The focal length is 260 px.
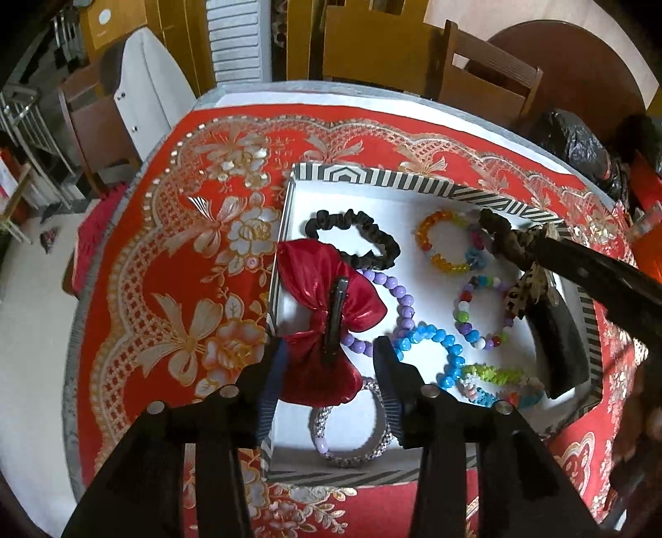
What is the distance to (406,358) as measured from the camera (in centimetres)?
17.1

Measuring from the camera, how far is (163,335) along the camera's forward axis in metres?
0.163

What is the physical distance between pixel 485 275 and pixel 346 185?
153 mm

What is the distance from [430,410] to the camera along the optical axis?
69 millimetres

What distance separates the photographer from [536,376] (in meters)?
0.169

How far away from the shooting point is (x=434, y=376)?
0.167m

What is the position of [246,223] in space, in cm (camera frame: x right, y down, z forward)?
(-7.4, -4.7, 21.0)

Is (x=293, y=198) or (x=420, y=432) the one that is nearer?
(x=420, y=432)

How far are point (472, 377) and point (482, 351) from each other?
29 millimetres

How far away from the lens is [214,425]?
0.060m

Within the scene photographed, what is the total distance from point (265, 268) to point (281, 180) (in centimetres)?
9.7

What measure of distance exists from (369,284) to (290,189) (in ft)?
0.311

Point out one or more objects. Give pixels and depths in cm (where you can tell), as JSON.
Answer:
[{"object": "black scrunchie", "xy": [356, 238], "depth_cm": 20.8}, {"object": "striped white tray", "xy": [372, 180], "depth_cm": 20.9}, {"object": "red satin bow clip", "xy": [319, 290], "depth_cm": 15.4}, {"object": "leopard-print scrunchie", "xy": [521, 265], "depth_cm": 19.8}, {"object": "black clip", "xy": [559, 344]}]

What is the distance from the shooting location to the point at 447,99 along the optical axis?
0.581 metres

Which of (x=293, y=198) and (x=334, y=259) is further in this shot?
(x=293, y=198)

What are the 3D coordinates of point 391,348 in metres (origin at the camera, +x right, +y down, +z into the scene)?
(0.026, 0.031, 0.108)

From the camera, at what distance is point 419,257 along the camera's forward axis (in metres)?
0.206

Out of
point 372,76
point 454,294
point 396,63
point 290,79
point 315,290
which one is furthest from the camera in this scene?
point 290,79
